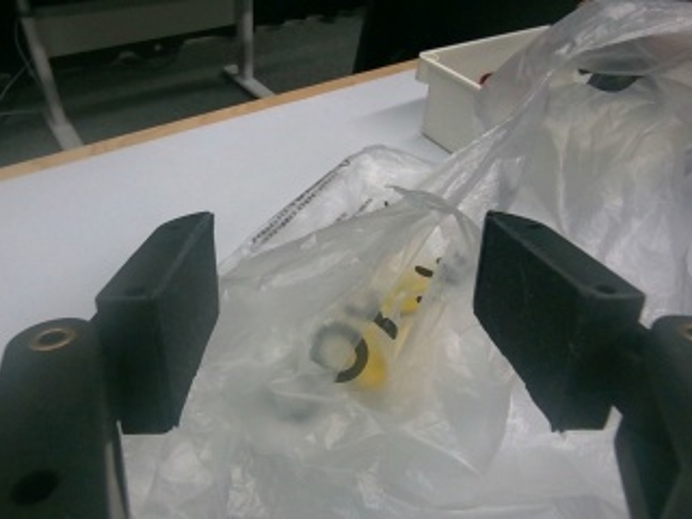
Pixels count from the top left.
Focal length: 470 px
- In this picture, how far from the camera is the point at (85, 347) in cm? Return JSON.
- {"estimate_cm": 6.6}
- Of the point at (660, 448) and the point at (688, 163), which has the smaller depth? Return JSON.
- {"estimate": "point at (660, 448)"}
- Depth to the point at (68, 42), please. Measure in cm. Return JSON.
- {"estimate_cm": 146.8}
- Which is further off, the point at (379, 204) or the point at (388, 357)? Return JSON.
- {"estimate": "point at (379, 204)"}
- Judge whether the point at (636, 98) lies more than 80 cm away from the camera. Return JSON.
- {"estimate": false}
- Distance, the point at (85, 347) to the point at (379, 204) in cm? Return JSON.
- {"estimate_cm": 30.9}
- Between the point at (636, 98) and the point at (68, 42), how far is it in cm? Return JSON.
- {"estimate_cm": 170.1}
